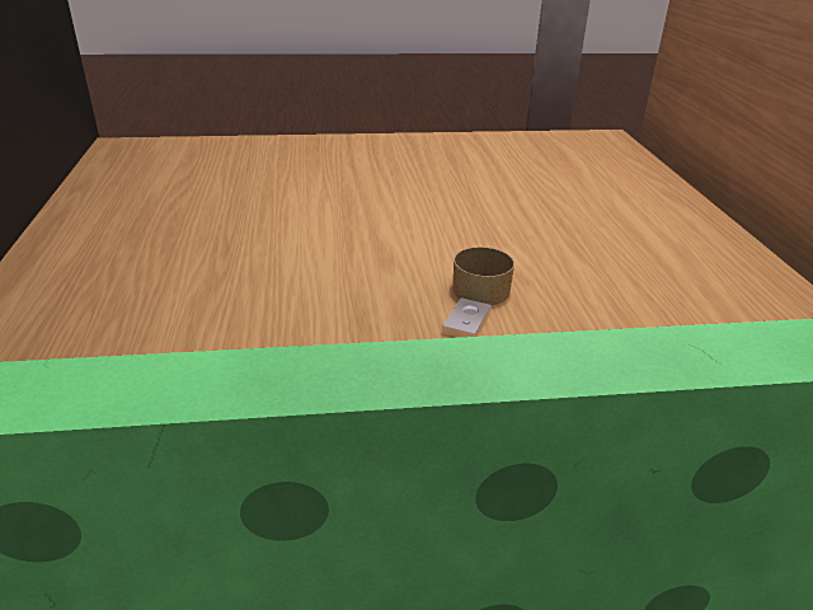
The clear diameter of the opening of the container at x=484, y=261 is 70 millimetres.
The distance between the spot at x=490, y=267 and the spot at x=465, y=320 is 122 millimetres.
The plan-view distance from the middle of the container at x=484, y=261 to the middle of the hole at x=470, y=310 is 65 millimetres.
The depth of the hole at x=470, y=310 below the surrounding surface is 5 millimetres.
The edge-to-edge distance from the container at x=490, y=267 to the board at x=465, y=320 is 7 millimetres.
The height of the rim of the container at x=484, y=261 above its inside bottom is 39 millimetres.
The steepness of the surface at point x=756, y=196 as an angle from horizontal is 90 degrees.
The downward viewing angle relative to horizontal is 33 degrees.
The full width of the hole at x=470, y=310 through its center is 19 millimetres.
